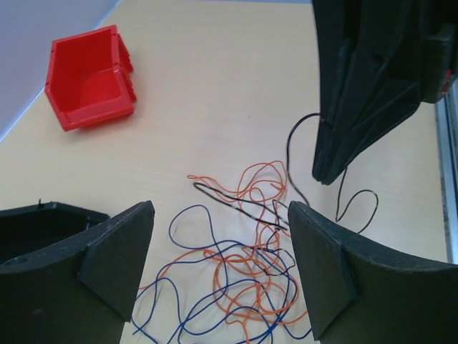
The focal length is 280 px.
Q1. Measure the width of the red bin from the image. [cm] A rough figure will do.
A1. 16 centimeters.

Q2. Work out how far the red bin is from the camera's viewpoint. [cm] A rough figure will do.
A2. 54 centimeters.

